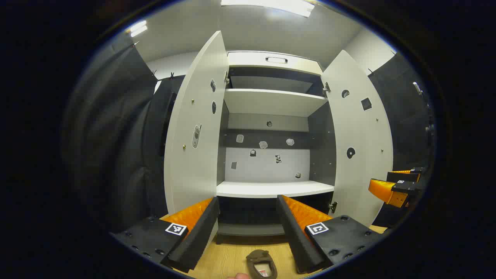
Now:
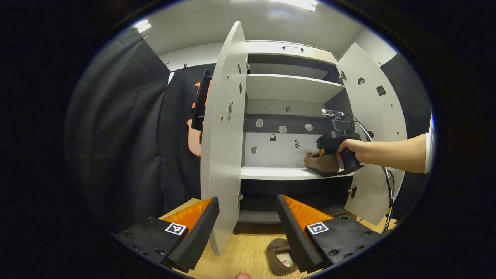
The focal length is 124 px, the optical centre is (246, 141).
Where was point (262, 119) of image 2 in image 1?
[242, 134]
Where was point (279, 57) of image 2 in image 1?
[261, 69]
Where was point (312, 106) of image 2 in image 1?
[294, 120]
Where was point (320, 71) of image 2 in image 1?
[303, 83]
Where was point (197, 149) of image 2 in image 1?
hidden
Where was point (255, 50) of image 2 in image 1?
[237, 62]
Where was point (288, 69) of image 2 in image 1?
[271, 82]
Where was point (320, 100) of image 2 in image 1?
[303, 113]
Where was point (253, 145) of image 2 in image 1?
[233, 161]
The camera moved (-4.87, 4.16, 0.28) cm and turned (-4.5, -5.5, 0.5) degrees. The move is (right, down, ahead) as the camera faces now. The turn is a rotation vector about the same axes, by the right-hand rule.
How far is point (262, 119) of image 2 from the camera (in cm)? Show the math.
Same point in image 1: (242, 134)
Lens distortion: small
Corrected for the turn = (242, 134) rotated by (4.5, 5.5, -0.5) degrees = (254, 124)
Shift in x = 254 − 262 = -8 px, too small to triangulate
Depth ≈ 72.7 cm
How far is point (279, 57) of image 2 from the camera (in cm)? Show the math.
Same point in image 1: (261, 69)
Lens distortion: too large to triangulate
Depth ≈ 50.4 cm
